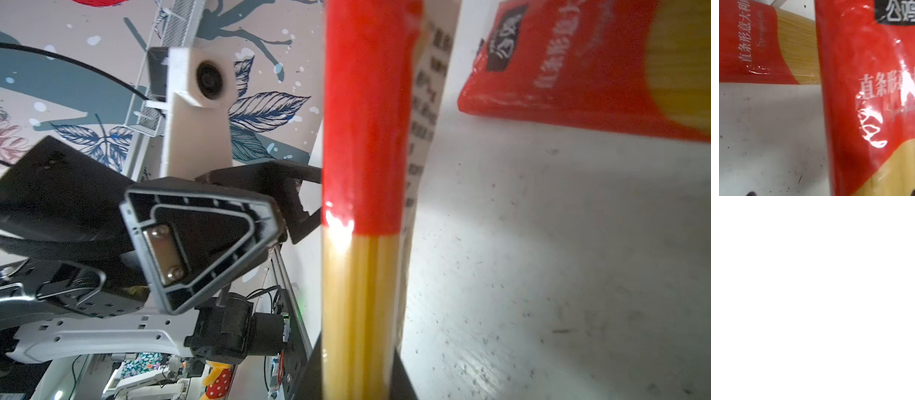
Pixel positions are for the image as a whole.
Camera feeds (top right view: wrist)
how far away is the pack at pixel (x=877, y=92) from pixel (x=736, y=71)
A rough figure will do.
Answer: 140mm.
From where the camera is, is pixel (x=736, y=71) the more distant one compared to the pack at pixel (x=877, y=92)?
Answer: Yes.
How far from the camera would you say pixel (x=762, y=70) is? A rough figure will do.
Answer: 204mm.
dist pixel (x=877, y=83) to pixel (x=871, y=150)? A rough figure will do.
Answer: 28mm.
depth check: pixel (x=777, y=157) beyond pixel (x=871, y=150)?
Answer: Yes.
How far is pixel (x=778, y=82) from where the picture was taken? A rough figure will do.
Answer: 226mm.
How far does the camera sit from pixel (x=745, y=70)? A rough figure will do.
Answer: 195mm.
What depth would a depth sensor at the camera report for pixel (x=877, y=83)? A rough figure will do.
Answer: 91mm.
